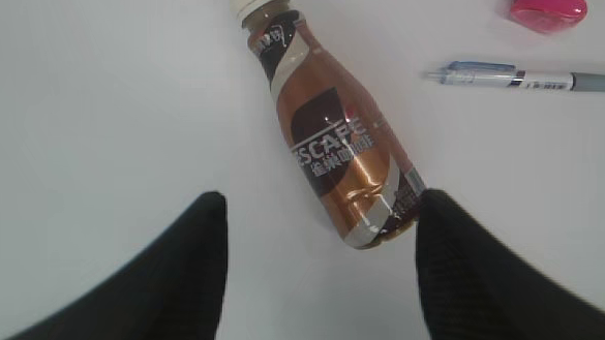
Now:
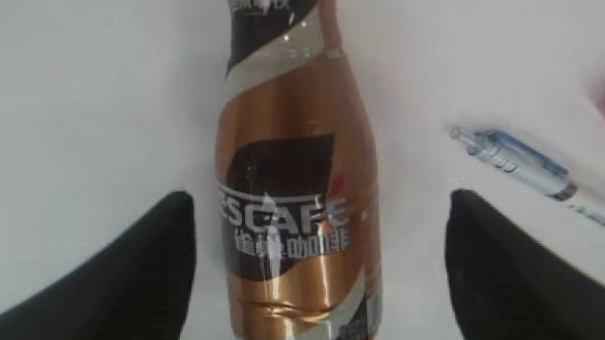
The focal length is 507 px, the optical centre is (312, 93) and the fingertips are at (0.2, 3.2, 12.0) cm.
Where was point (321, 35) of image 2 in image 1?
[305, 44]
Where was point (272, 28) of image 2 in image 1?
[278, 52]
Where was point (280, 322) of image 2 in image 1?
[354, 208]
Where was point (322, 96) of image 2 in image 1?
[319, 71]
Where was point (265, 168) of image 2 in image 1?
[308, 118]
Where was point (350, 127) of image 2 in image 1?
[342, 81]
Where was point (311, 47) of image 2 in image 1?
[303, 51]
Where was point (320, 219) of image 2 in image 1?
[349, 133]
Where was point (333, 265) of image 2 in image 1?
[369, 157]
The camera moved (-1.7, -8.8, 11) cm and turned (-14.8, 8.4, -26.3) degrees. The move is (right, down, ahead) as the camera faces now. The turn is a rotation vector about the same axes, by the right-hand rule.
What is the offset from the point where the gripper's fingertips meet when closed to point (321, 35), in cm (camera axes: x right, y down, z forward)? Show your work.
Same point in image 1: (305, 44)
Lens distortion: small
Corrected for the turn = (305, 44) rotated by (14.8, -8.4, 26.3) degrees = (285, -107)
Parallax in y = -107 − 35 = -142 px
Pixels from centre = -107 − 93 = -200 px
Depth = (focal length × move down − pixels from centre × move ahead) ÷ parallax = (507 × (-8.8) − (-200) × 11) ÷ (-142) = (-4461.6 − (-2200)) ÷ (-142) = -2261.6 ÷ (-142) = 15.9 cm
Right of the camera = (x − centre x) × depth ÷ focal length = (321 − 312) × 15.9 ÷ 507 = 0.3 cm
Down from the camera = (y − centre y) × depth ÷ focal length = (35 − 93) × 15.9 ÷ 507 = -1.8 cm
From the fingertips = (right, down, depth) − fingertips = (0.3, -1.8, 15.9) − (0.2, 3.2, 12.0) = (0.1, -5.0, 3.9) cm
Between the fingers? no
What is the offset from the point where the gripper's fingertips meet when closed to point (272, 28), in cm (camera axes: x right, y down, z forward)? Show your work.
Same point in image 1: (278, 52)
Lens distortion: small
Corrected for the turn = (278, 52) rotated by (14.8, -8.4, 26.3) degrees = (255, -113)
Parallax in y = -113 − 28 = -141 px
Pixels from centre = -113 − 93 = -206 px
Depth = (focal length × move down − pixels from centre × move ahead) ÷ parallax = (507 × (-8.8) − (-206) × 11) ÷ (-141) = (-4461.6 − (-2266)) ÷ (-141) = -2195.6 ÷ (-141) = 15.6 cm
Right of the camera = (x − centre x) × depth ÷ focal length = (272 − 312) × 15.6 ÷ 507 = -1.2 cm
Down from the camera = (y − centre y) × depth ÷ focal length = (28 − 93) × 15.6 ÷ 507 = -2.0 cm
From the fingertips = (right, down, depth) − fingertips = (-1.2, -2.0, 15.6) − (0.2, 3.2, 12.0) = (-1.4, -5.2, 3.6) cm
Between the fingers? no
